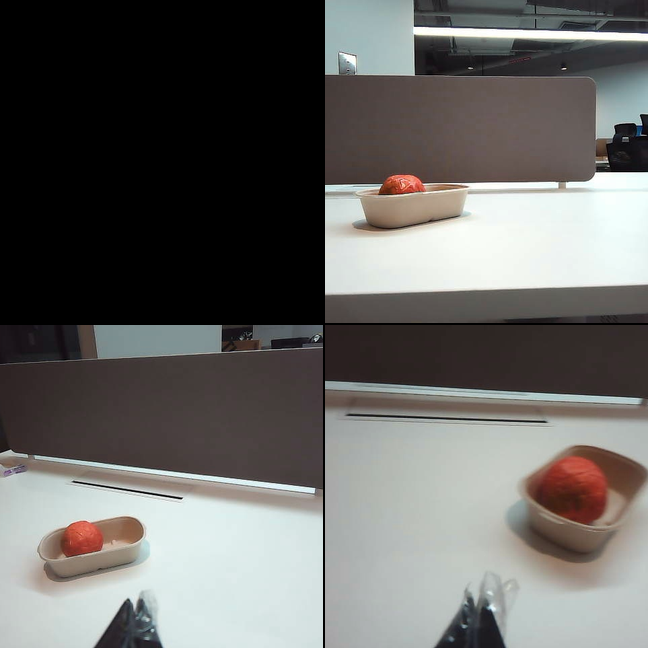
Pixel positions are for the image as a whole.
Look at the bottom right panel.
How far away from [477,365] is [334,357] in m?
0.281

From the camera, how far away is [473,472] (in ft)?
1.416

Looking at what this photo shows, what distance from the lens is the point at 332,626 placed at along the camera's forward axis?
0.763ft

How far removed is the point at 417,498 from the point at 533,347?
1.504ft

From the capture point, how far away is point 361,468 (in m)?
0.417

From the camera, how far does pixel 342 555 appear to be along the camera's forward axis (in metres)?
0.290

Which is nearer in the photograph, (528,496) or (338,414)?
(528,496)

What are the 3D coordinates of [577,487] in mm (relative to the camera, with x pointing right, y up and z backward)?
(93, 0, -305)

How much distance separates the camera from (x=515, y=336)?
25.08 inches

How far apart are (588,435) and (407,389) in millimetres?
400

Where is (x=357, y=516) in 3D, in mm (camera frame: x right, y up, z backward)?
(-138, -32, -338)

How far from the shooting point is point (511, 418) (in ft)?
2.037

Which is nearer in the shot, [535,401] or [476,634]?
[476,634]

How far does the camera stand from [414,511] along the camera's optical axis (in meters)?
0.350

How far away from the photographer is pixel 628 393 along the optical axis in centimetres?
75.1

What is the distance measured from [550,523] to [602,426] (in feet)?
1.369
